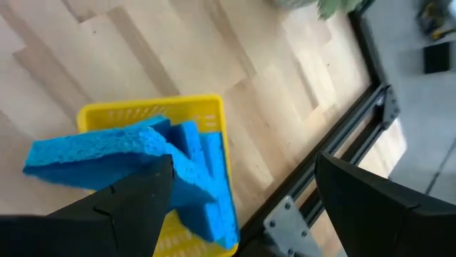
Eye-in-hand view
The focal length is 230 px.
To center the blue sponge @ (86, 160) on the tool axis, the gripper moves 71 millimeters to the left and 7 millimeters up.
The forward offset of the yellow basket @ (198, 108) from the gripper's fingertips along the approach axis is 103 millimeters.
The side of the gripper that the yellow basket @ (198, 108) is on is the left.
